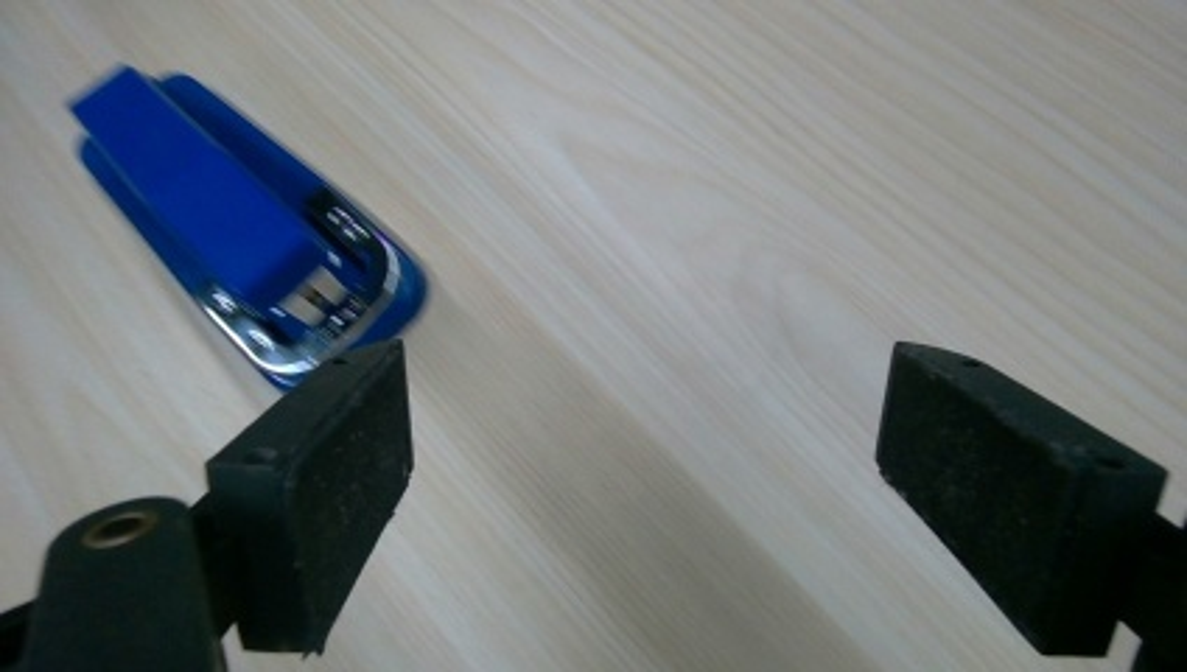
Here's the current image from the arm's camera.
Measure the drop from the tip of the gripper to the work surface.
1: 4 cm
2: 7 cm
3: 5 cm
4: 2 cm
2

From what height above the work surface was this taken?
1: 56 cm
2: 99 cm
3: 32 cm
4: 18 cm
4

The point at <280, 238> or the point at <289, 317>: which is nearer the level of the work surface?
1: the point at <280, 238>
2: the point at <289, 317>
2

